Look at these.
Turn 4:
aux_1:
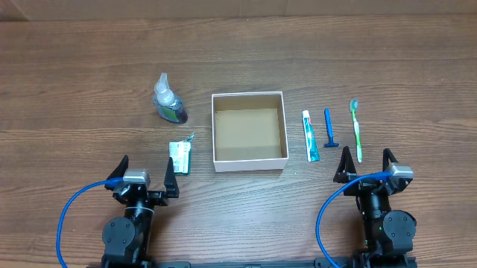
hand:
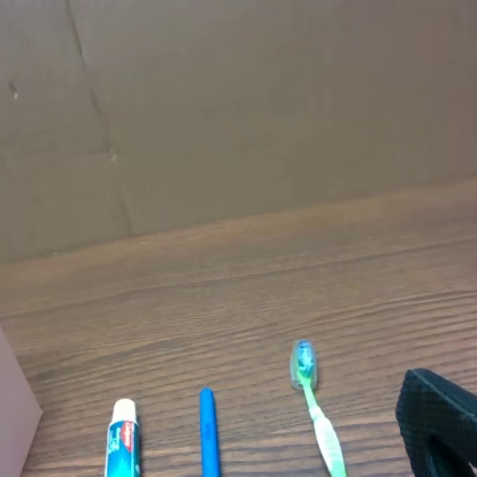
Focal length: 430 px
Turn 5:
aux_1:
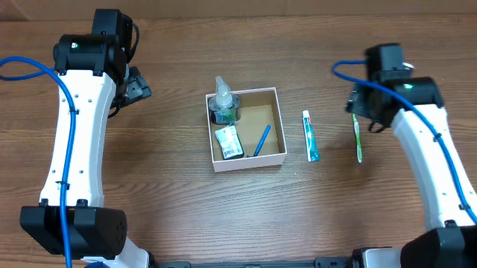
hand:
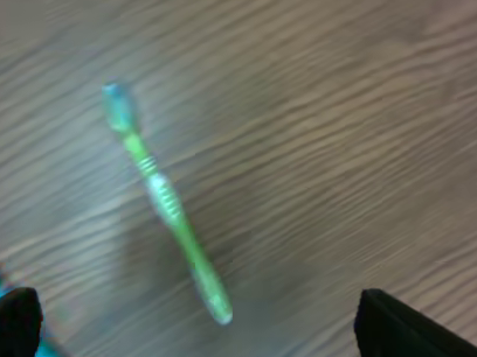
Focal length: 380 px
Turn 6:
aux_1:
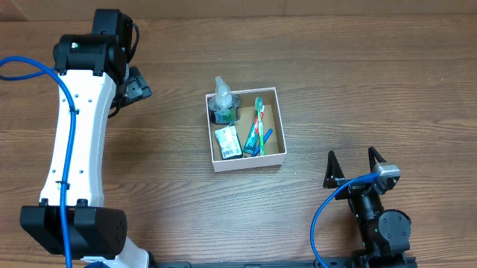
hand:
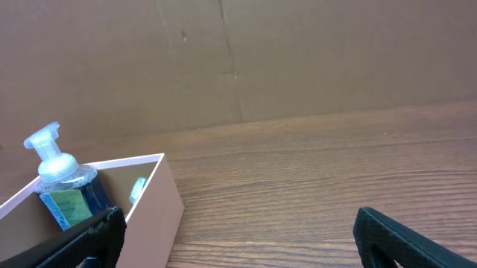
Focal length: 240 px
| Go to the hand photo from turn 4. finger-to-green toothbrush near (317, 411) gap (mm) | 233 |
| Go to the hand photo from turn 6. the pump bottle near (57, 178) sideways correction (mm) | left by 231 |
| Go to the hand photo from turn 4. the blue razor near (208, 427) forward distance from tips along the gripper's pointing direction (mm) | 142 |
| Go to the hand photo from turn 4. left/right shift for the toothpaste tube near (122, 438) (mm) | left by 46 |
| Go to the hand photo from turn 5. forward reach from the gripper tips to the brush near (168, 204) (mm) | 155 |
